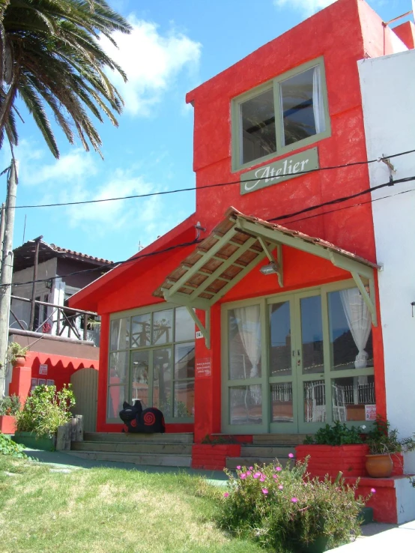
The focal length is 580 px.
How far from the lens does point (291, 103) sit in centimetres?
1080

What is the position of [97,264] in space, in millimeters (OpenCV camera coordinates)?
(-4070, -428, 21547)

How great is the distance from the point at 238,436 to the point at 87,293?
5.27 m

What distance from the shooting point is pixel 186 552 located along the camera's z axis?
5082mm

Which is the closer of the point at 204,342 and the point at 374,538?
the point at 374,538

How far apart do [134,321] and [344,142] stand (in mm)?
6335

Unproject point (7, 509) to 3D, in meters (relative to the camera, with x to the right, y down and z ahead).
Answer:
(-2.13, 2.49, 6.25)

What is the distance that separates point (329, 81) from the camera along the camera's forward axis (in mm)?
10086

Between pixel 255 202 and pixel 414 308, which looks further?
pixel 255 202

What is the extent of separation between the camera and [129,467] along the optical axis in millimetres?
9523

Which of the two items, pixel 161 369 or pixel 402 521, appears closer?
pixel 402 521

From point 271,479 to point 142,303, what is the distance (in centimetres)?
731

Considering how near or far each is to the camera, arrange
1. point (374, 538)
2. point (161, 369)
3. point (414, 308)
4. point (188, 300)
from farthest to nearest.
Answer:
point (161, 369), point (188, 300), point (414, 308), point (374, 538)

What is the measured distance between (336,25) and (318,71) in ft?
2.60

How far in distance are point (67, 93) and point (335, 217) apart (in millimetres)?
6607

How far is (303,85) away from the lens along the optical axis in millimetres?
10688

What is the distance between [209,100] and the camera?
40.1 feet

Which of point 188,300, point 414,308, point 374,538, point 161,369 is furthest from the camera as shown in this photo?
point 161,369

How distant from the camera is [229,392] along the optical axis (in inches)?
423

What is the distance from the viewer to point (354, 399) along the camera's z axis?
894cm

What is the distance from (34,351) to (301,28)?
447 inches

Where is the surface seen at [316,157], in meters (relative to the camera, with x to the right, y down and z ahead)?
(1.86, -2.03, 10.00)

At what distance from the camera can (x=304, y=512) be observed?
18.4 ft
